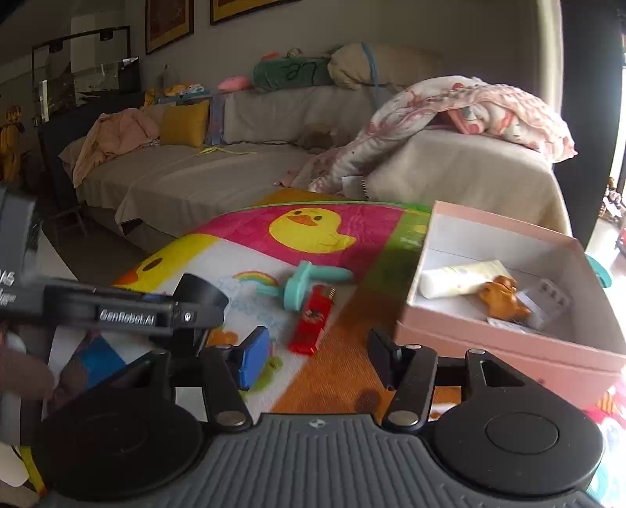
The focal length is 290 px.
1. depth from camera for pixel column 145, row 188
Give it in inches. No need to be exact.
36 inches
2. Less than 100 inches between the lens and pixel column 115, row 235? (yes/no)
yes
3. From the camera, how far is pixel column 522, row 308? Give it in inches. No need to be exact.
9 inches
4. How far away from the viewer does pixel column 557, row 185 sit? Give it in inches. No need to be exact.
12 inches
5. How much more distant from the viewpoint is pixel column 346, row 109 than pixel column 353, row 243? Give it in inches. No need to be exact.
26 inches
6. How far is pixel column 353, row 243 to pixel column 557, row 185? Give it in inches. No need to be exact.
13 inches
